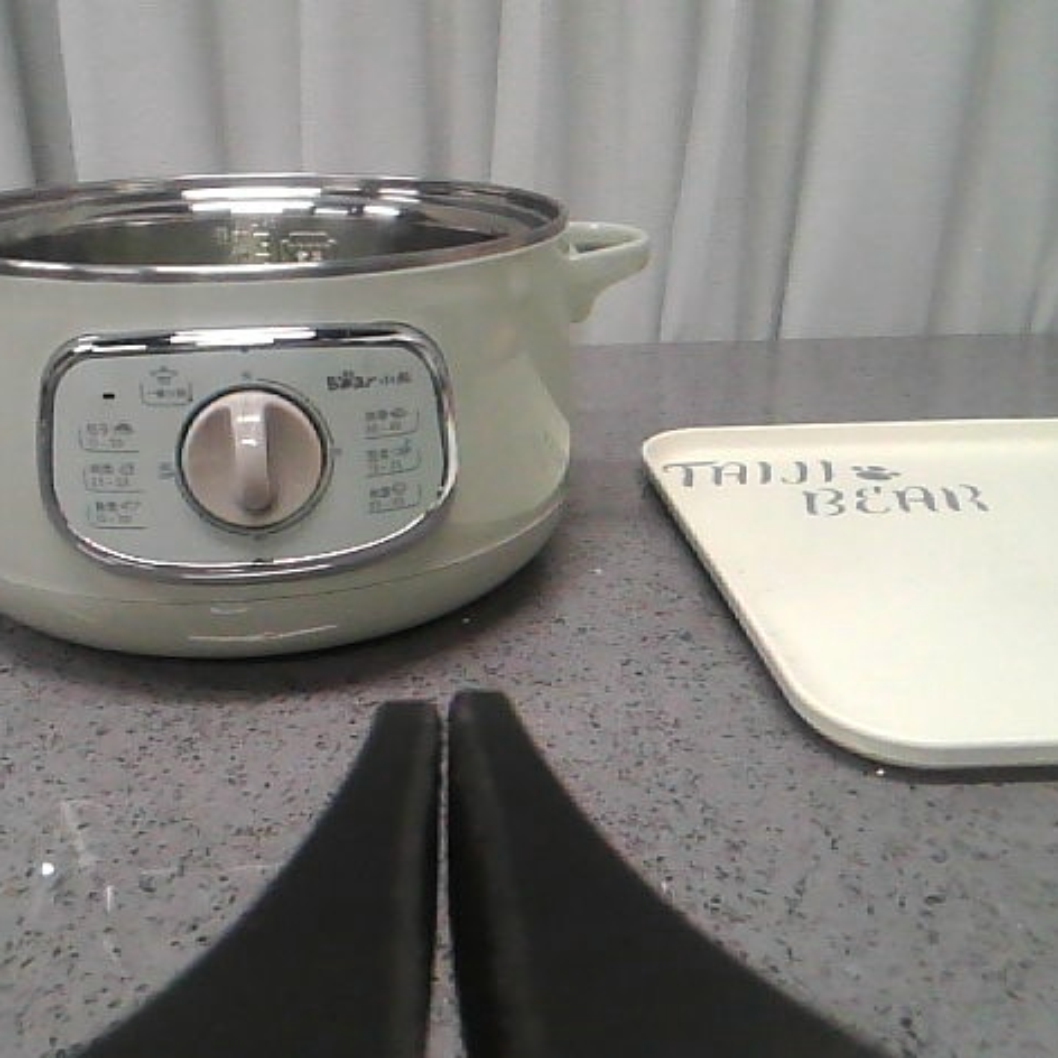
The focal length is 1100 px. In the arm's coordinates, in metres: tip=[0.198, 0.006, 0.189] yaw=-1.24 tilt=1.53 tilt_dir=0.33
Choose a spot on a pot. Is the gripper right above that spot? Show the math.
Pot: at (227, 429)
Where the gripper would land: below the picture
Error right in the picture ≈ -0.055 m
Error up in the picture ≈ 0.192 m
Picture right, in the arm's axes = (cos(yaw), sin(yaw)) = (cos(-1.24), sin(-1.24)) = (0.325, -0.946)
Picture up, in the arm's axes = (-sin(yaw), cos(yaw)) = (0.946, 0.325)
Move = error right × picture right + error up × picture up = -0.055 × (0.325, -0.946) + 0.192 × (0.946, 0.325) = (0.164, 0.114) m
Target = tip + move = (0.198, 0.006) + (0.164, 0.114) = (0.362, 0.120) m
Distance to move = √(0.164² + 0.114²) = 0.200 m
Lined up (within 0.02 m)? 0.200 ≥ 0.02, so no
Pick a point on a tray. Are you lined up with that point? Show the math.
Tray: at (1000, 608)
Where the gripper would land: below the picture
Error right in the picture ≈ 0.205 m
Error up in the picture ≈ 0.244 m
Picture right, in the arm's axes = (cos(yaw), sin(yaw)) = (cos(-1.24), sin(-1.24)) = (0.325, -0.946)
Picture up, in the arm's axes = (-sin(yaw), cos(yaw)) = (0.946, 0.325)
Move = error right × picture right + error up × picture up = 0.205 × (0.325, -0.946) + 0.244 × (0.946, 0.325) = (0.297, -0.115) m
Target = tip + move = (0.198, 0.006) + (0.297, -0.115) = (0.495, -0.109) m
Distance to move = √(0.297² + (-0.115)²) = 0.318 m
Lined up (within 0.02 m)? 0.318 ≥ 0.02, so no
